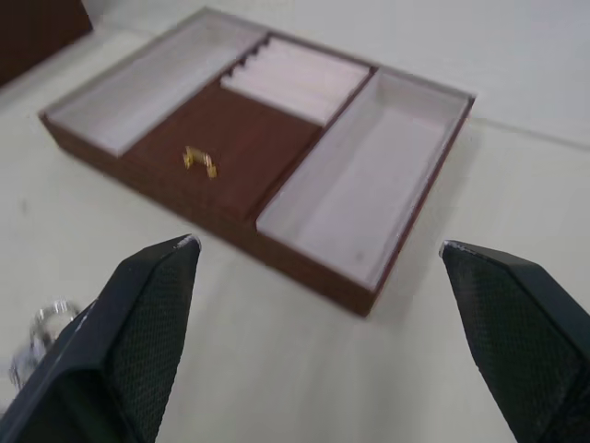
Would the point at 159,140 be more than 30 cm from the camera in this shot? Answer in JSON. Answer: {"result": false}
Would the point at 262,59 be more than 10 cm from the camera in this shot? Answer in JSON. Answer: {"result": true}
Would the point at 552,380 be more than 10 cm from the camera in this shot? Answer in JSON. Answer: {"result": false}
